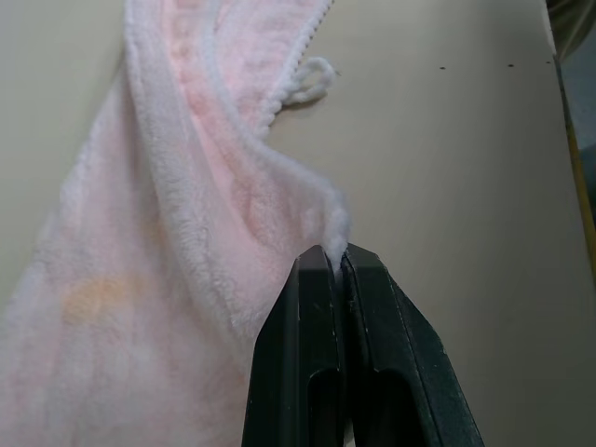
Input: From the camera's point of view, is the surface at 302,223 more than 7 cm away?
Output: yep
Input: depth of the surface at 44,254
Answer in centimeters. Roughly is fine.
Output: approx. 16 cm
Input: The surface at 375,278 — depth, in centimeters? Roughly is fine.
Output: approx. 7 cm
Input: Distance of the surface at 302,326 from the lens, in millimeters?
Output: approx. 64 mm
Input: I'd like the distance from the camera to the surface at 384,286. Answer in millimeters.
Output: approx. 71 mm
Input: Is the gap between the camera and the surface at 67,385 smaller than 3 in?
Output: nope
